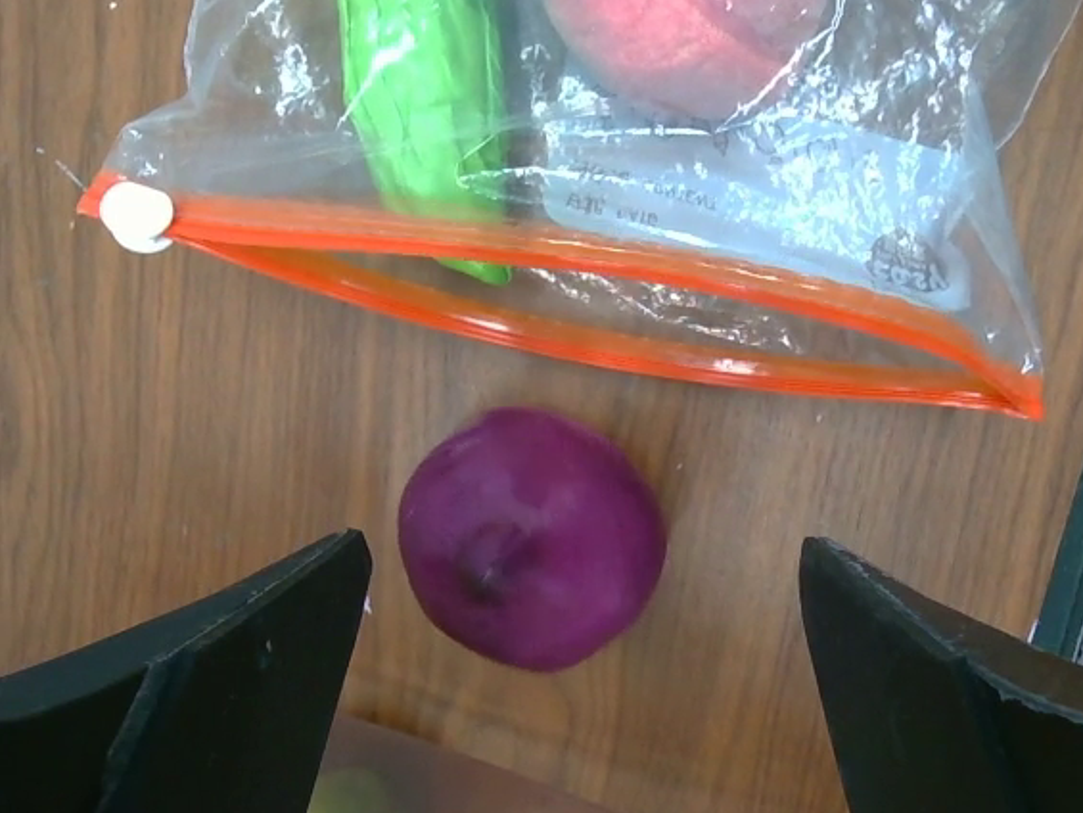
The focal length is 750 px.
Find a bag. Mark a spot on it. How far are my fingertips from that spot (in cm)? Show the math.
Where the fingertips would meet: at (580, 551), depth ≈ 14.8 cm
Bag: at (689, 171), depth ≈ 23.3 cm
Forward = object depth − fingertip depth = 23.3 − 14.8 = 8.5 cm
Right of the fingertips ≈ 2.9 cm
Down from the fingertips ≈ -10.5 cm
Total distance = √(forward² + right² + down²) = √(8.5² + 2.9² + (-10.5)²) = 13.8 cm
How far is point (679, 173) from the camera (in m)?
0.233
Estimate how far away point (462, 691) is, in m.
0.262
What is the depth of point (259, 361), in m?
0.248
